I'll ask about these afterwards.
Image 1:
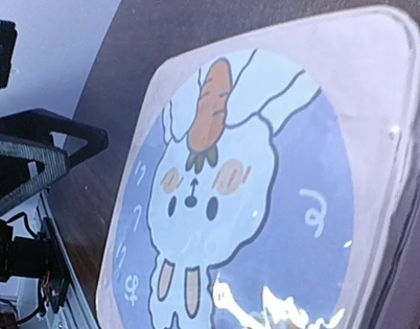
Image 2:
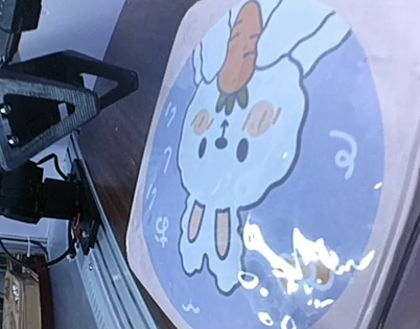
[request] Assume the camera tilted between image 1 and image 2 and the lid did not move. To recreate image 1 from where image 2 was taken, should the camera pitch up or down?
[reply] up
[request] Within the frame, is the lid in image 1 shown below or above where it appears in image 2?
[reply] below
